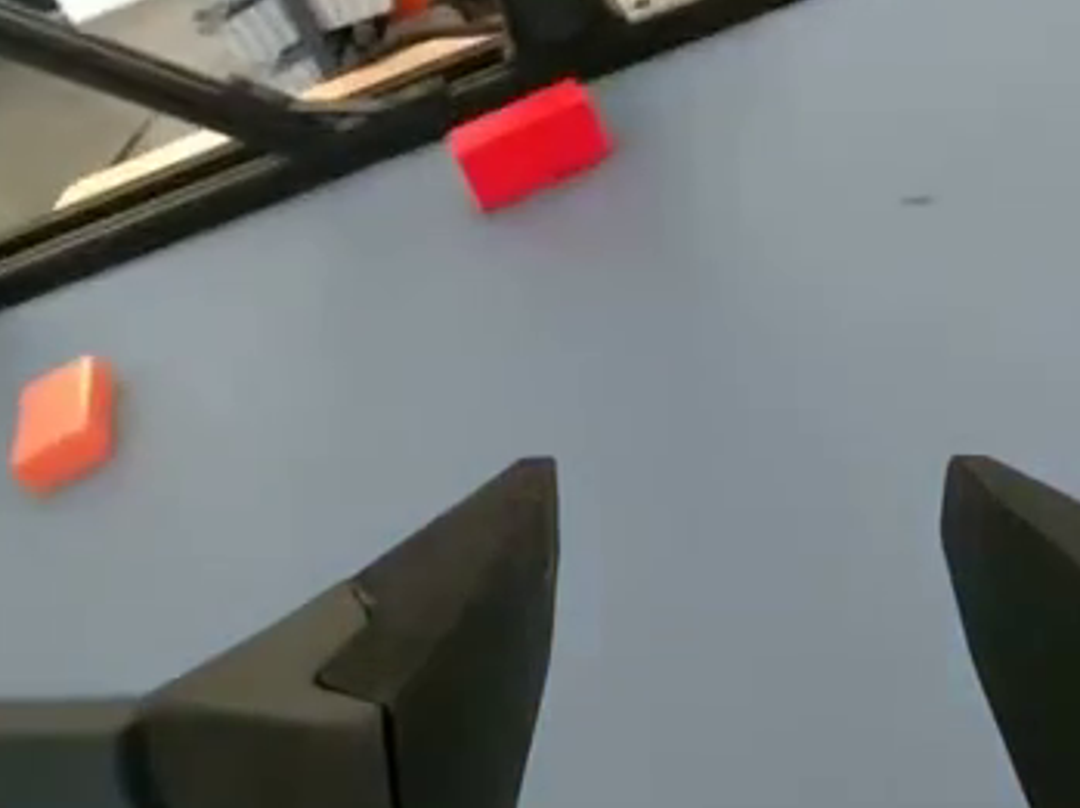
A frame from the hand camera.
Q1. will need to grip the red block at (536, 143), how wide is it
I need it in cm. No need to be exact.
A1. 4 cm, roughly.

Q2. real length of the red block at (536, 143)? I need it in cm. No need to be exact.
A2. That's around 6 cm.

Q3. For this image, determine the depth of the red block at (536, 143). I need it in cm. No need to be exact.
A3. Somewhere near 41 cm.

